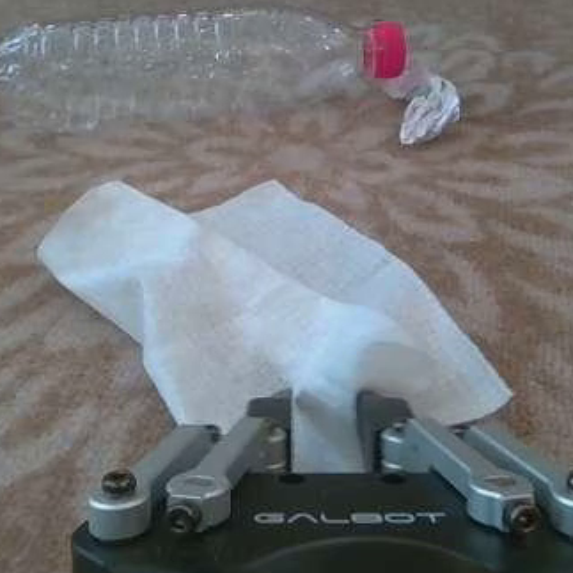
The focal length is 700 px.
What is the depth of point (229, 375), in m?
0.242
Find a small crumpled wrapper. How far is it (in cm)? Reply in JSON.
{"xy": [428, 110], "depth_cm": 38.4}
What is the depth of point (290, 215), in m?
0.324
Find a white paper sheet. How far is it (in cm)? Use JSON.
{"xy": [249, 284], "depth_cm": 27.2}
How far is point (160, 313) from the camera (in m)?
0.265
